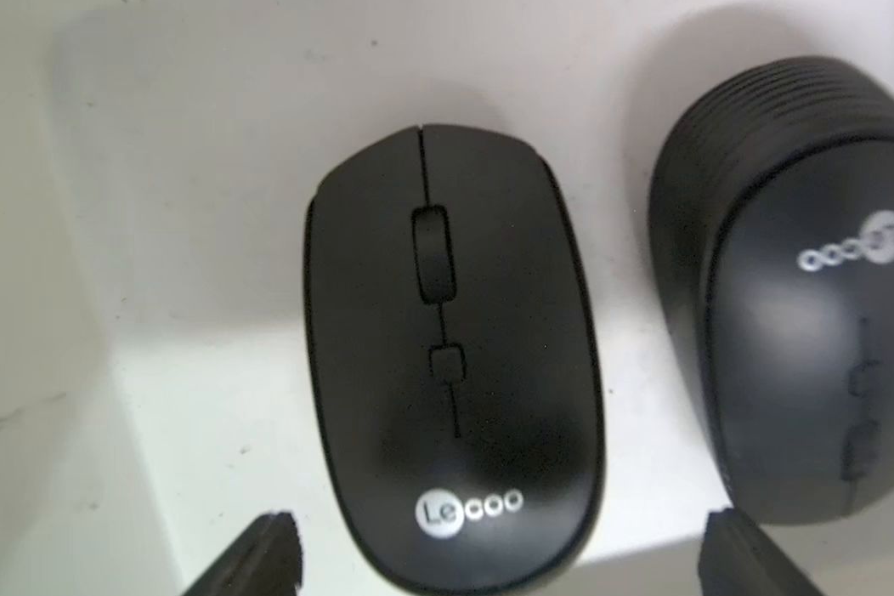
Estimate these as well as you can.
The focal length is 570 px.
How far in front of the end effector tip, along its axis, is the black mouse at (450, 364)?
2.6 centimeters
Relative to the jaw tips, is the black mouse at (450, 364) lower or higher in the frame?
Higher
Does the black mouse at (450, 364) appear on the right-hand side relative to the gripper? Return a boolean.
False
